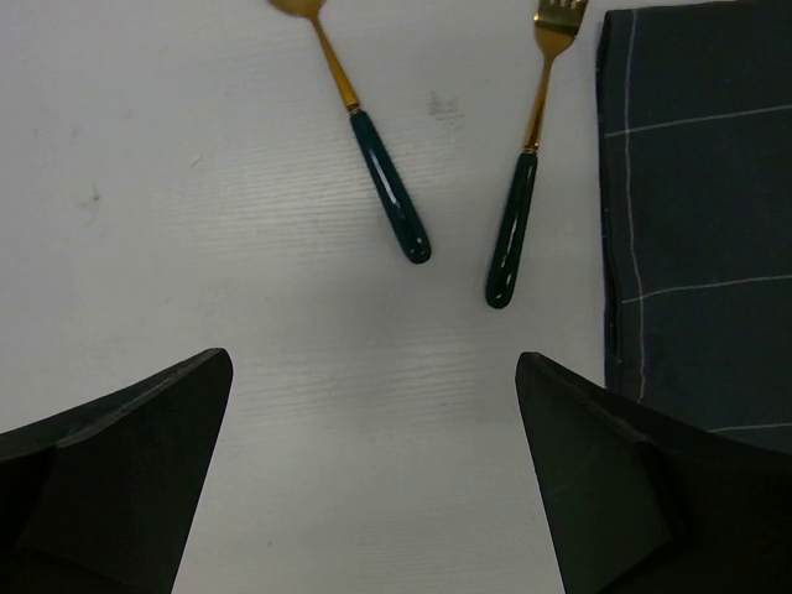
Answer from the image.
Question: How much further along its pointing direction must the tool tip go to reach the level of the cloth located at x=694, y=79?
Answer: Around 16.4 cm

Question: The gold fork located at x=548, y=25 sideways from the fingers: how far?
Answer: 8.4 cm to the right

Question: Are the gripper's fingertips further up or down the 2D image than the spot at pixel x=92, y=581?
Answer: Up

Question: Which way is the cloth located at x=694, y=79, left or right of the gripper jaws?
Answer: Right

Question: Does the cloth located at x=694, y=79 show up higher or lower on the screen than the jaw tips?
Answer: Higher

